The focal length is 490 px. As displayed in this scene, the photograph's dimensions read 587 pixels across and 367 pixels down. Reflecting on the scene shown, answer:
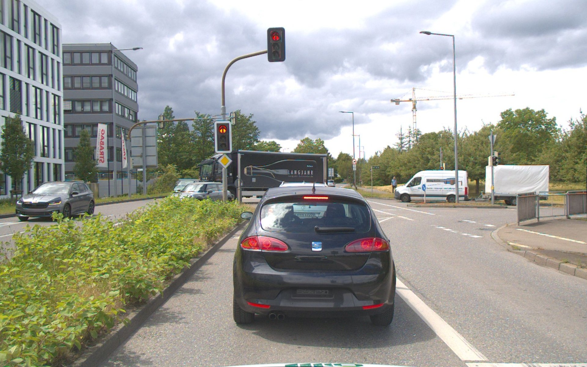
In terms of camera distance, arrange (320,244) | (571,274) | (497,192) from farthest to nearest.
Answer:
(497,192) → (571,274) → (320,244)

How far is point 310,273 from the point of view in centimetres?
468

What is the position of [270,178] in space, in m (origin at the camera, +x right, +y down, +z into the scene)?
(-1.97, -0.12, 34.43)

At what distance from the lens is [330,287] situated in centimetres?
457

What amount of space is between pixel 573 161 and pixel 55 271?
5041 cm

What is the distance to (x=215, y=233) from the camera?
35.5ft

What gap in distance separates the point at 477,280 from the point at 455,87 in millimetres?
25466

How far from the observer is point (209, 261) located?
30.8 ft

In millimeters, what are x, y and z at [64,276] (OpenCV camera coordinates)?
(-2788, 1090, 5898)

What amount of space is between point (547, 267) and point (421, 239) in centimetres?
455

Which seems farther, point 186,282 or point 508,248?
point 508,248

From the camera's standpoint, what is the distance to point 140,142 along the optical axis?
42.2 meters

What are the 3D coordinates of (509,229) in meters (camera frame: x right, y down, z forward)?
(6.58, 1.47, 15.38)

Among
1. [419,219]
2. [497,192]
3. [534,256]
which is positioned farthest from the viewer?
[497,192]

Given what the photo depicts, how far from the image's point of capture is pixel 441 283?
7.55 m

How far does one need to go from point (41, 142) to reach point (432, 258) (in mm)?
48156

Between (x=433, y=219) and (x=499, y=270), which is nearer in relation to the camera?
(x=499, y=270)

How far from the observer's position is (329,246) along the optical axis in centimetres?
475

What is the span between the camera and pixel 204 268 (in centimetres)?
860

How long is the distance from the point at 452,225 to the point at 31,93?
143 feet

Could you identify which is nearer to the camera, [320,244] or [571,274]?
[320,244]

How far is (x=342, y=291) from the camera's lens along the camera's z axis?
4.64 metres

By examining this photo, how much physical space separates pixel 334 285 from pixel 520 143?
2583 inches
